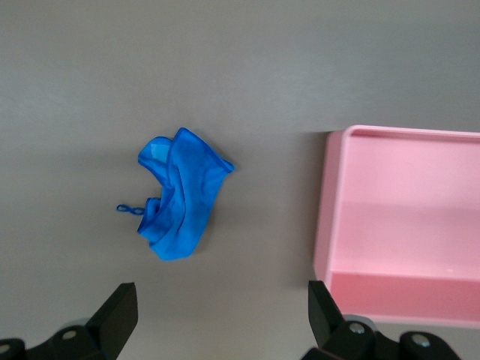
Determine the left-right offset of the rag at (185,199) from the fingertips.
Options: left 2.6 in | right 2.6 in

left 2.6 in

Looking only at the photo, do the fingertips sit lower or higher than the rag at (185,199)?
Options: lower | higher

lower

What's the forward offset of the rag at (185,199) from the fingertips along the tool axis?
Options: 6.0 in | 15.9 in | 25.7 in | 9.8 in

9.8 in

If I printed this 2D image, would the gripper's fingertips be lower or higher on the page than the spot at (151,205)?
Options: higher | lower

lower

